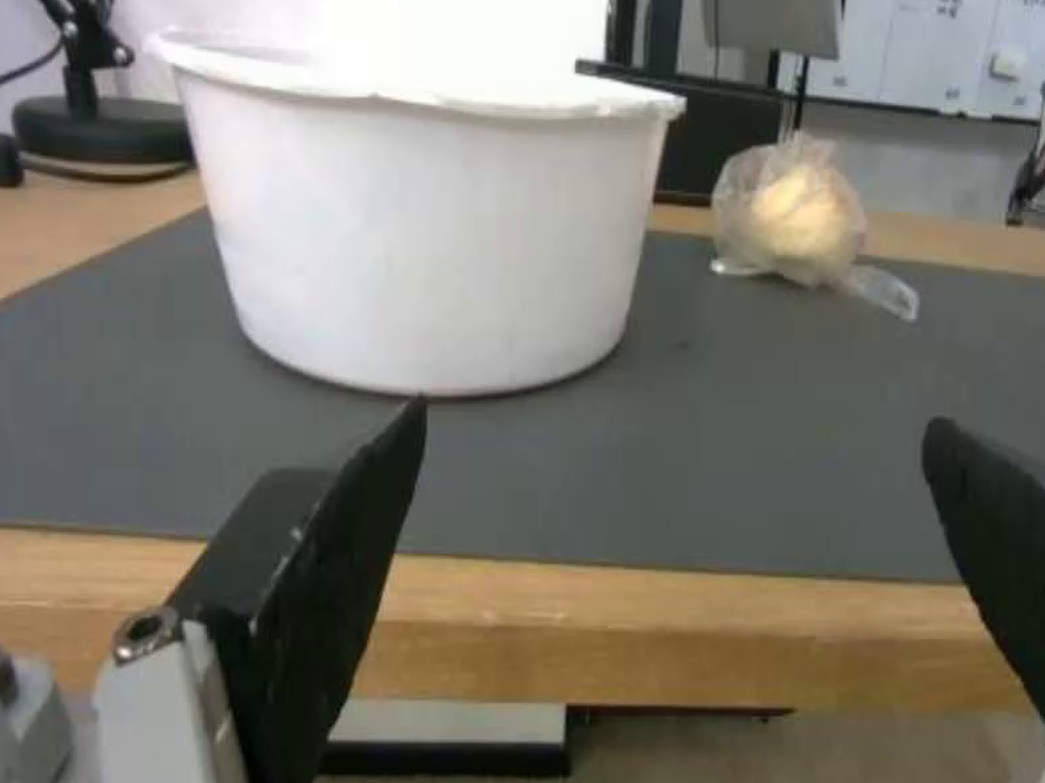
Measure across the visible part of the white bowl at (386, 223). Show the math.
Physical size ≈ 18.5 cm
Edges: (209, 210), (643, 243)
Apparent size = √((643 − 209)² + (243 − 210)²) = 435 px
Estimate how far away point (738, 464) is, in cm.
26.8
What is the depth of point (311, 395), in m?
0.270
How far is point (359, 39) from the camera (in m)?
0.733
